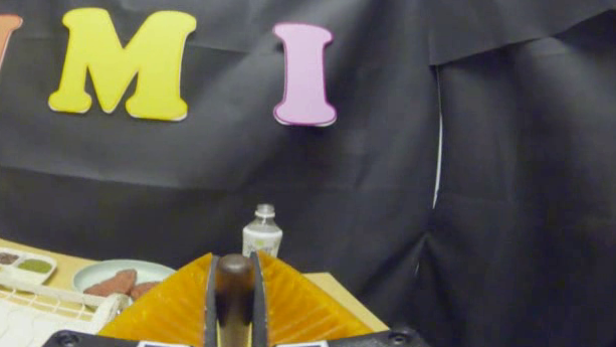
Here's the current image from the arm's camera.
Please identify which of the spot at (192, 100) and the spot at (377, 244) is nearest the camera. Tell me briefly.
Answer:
The spot at (192, 100), I think.
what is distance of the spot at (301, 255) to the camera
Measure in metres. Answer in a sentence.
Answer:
It's about 0.805m away.
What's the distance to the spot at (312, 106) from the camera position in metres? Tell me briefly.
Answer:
Close to 0.796m.
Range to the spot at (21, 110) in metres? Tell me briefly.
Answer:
0.534m from the camera.
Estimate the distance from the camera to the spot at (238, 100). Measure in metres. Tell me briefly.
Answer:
0.734m from the camera.
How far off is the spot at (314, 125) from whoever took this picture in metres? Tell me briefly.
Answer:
0.803m from the camera.
